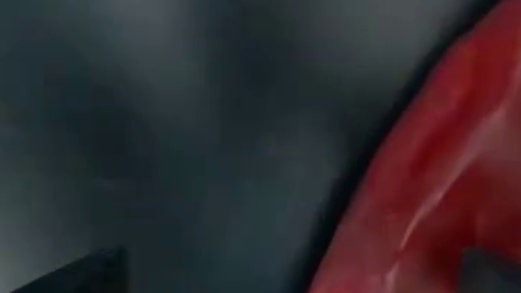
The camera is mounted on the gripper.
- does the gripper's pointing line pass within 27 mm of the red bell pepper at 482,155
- No.
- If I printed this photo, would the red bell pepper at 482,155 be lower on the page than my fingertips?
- No.
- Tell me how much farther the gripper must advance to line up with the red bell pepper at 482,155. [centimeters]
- Looks like 1.5 cm.
